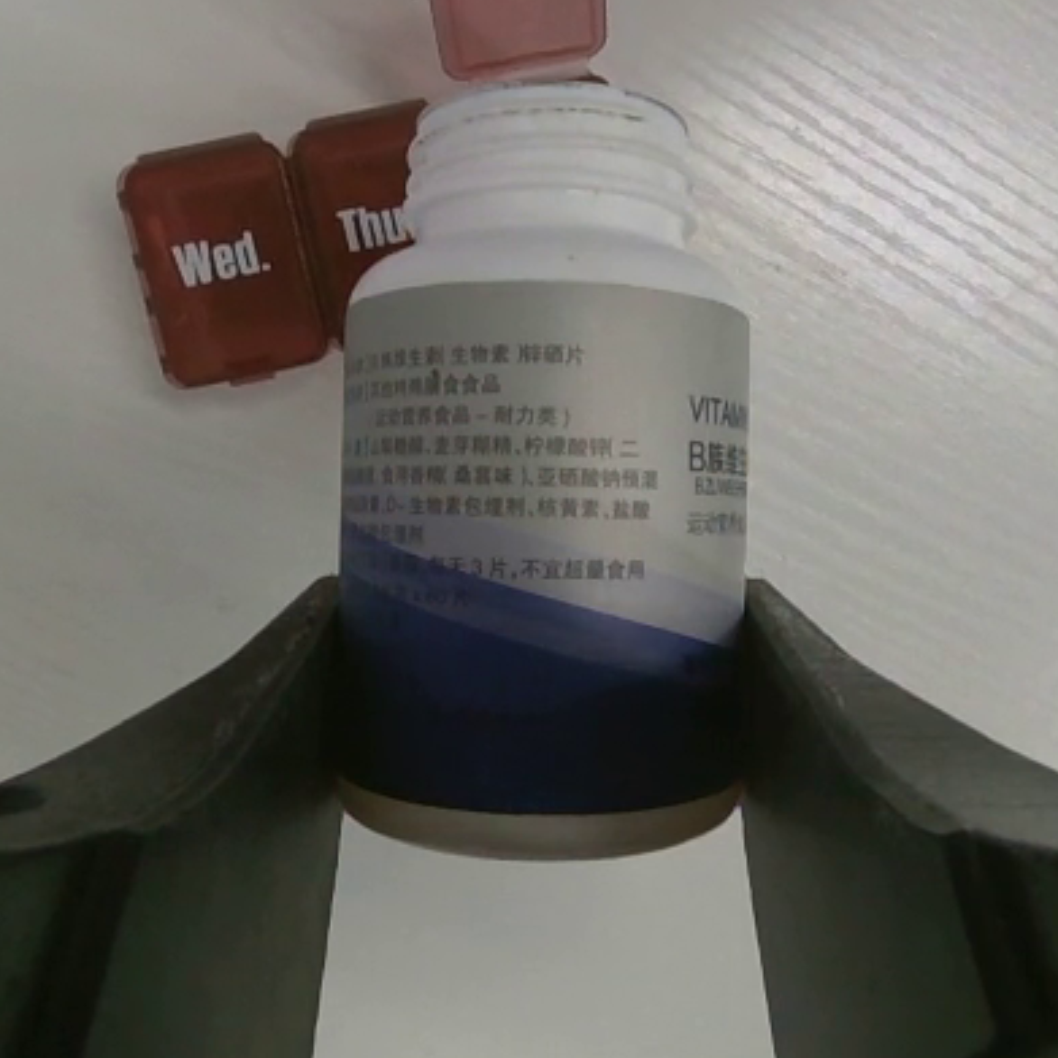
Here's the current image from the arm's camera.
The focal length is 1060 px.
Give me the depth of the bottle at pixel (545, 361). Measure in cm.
11.1 centimetres
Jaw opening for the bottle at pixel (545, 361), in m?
0.047 metres
